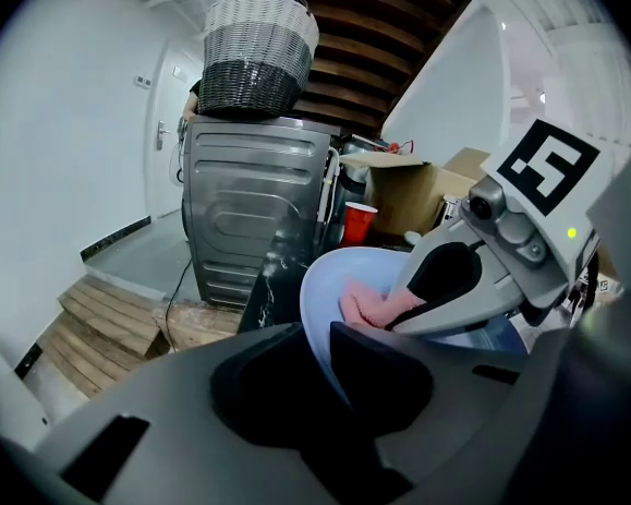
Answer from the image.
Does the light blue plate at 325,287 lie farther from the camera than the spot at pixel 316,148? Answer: no
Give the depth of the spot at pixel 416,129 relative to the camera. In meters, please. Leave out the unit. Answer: 1.301
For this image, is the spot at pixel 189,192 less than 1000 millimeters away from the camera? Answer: yes
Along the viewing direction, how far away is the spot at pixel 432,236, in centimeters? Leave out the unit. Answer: 13.2
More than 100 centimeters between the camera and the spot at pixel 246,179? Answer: no
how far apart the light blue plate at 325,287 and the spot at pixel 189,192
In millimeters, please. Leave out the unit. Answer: 632
